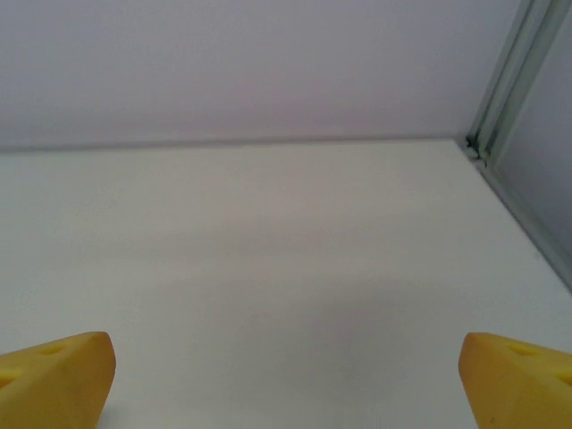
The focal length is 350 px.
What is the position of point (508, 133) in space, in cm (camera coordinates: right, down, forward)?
(27.4, -10.0, 43.0)

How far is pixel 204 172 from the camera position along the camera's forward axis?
39.9 centimetres

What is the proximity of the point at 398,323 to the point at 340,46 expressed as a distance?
0.312 m

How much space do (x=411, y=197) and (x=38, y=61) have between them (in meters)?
0.445

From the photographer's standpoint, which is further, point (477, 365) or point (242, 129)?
point (242, 129)

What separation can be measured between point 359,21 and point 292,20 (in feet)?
0.245

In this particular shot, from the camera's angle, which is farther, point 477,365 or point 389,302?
point 389,302

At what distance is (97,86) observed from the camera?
16.56 inches

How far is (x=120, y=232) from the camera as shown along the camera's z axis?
0.332 metres

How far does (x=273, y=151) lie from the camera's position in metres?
0.428

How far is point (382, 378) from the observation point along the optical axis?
229mm

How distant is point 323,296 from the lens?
276 millimetres

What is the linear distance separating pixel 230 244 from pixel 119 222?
118 millimetres

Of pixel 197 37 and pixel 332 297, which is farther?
pixel 197 37

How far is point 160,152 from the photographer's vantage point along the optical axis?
0.433 m

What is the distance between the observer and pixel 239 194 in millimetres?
369

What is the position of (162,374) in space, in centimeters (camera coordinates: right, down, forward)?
(-8.5, 10.8, 23.4)

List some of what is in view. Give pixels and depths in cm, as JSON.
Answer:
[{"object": "metal frame post", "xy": [509, 80], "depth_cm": 42.1}]
